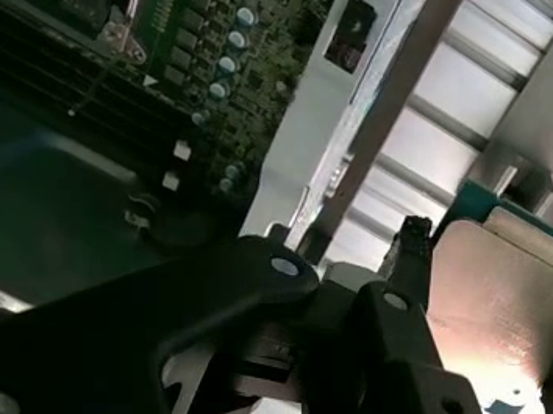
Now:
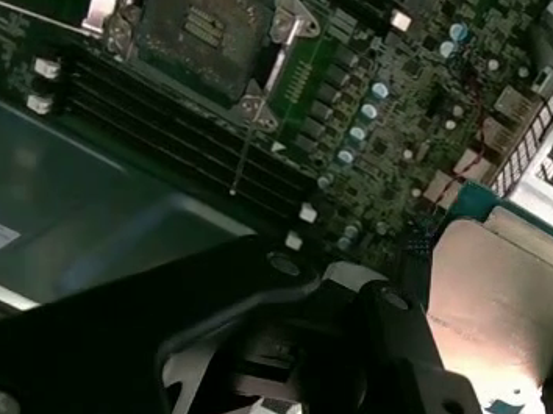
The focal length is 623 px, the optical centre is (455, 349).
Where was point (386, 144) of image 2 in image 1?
[261, 78]
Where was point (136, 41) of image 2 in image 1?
out of view
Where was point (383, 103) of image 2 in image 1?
[253, 32]
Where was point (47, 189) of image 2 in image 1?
out of view
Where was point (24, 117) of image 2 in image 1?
out of view
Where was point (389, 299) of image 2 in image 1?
on the gripper
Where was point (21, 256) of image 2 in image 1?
out of view
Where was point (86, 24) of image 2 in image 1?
out of view
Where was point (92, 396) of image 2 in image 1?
on the gripper
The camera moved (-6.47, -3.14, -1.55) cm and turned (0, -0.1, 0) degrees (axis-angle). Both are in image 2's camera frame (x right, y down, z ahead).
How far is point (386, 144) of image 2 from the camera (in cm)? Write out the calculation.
In image 1: (261, 78)
Lens distortion: small
With the camera's turn undone = (261, 78) rotated by (0, 0.1, 0) degrees = (262, 78)
Shift in x = 262 - 386 = -124 px
Pixels from centre = 262 - 455 = -193 px
Depth = (focal length * move right - pixels from centre * move ahead) / shift = (623 * (-6.47) - (-193) * (-1.55)) / (-124) = (-4030.81 - 299.15) / (-124) = -4329.96 / (-124) = 34.9 cm
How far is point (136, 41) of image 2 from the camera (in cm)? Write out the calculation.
In image 1: out of view, so can't triangulate
Depth: about 31.7 cm
